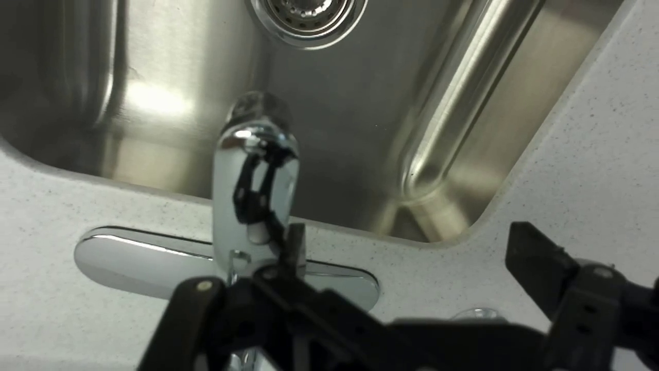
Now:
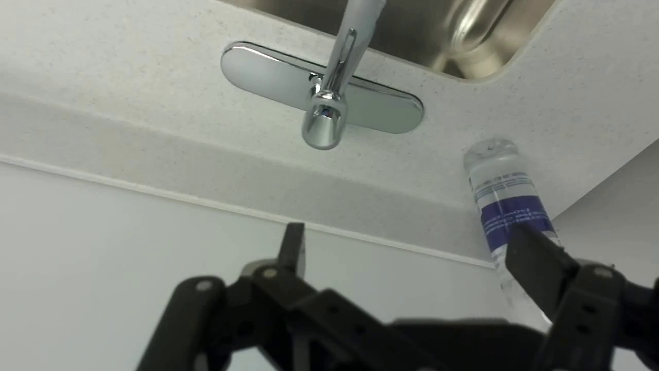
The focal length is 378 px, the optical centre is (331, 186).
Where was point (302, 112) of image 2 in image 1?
hidden
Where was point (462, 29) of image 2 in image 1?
[411, 170]
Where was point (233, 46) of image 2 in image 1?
[95, 234]
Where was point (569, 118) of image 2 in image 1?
hidden
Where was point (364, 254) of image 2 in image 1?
out of view
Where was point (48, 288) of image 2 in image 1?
out of view
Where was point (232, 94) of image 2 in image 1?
[101, 293]
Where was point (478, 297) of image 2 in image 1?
out of view
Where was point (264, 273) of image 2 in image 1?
on the gripper
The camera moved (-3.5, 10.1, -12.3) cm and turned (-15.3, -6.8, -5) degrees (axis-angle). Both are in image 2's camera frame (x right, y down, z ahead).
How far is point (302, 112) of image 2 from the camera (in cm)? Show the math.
In image 1: hidden, so can't triangulate
Estimated depth ≈ 49.4 cm
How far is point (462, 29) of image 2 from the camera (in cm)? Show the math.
In image 1: (411, 170)
Lens distortion: small
With the camera's turn undone = (411, 170) rotated by (15.3, 6.8, 5) degrees = (470, 73)
Shift in y = 73 - 29 = 44 px
Pixels from centre = 73 - 186 = -113 px
Depth = (focal length * move down - pixels from centre * move ahead) / shift = (378 * 10.1 - (-113) * (-12.3)) / 44 = (3817.8 - 1389.9) / 44 = 2427.9 / 44 = 55.2 cm
